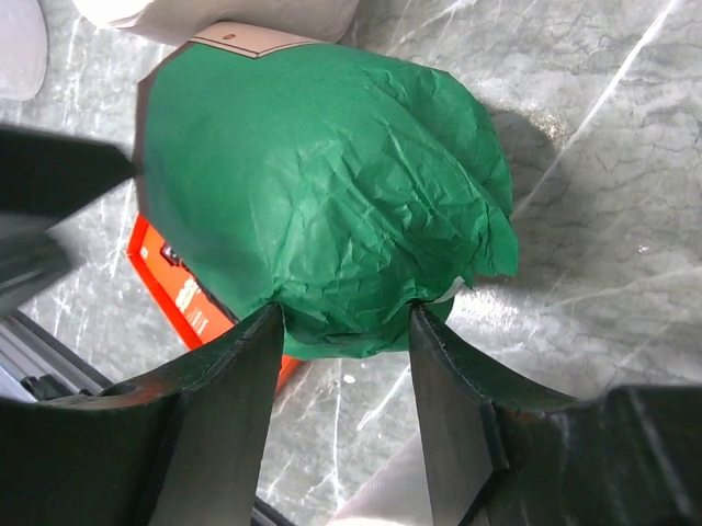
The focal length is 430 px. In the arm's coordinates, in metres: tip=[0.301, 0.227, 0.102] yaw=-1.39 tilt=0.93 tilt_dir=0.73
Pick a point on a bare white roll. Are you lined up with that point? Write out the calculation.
Bare white roll: at (161, 21)
Spot straight below the gripper: (343, 313)
Gap right in the image ≈ -0.084 m
Gap up in the image ≈ 0.113 m
Image right, in the arm's axes = (cos(yaw), sin(yaw)) = (cos(-1.39), sin(-1.39)) = (0.180, -0.984)
Image up, in the arm's axes = (-sin(yaw), cos(yaw)) = (0.984, 0.180)
Move = gap right × image right + gap up × image up = -0.084 × (0.180, -0.984) + 0.113 × (0.984, 0.180) = (0.096, 0.103) m
New position = tip + move = (0.301, 0.227) + (0.096, 0.103) = (0.397, 0.330) m
Distance to move = √(0.096² + 0.103²) = 0.141 m
Lined up (within 0.02 m)? 0.141 ≥ 0.02, so no
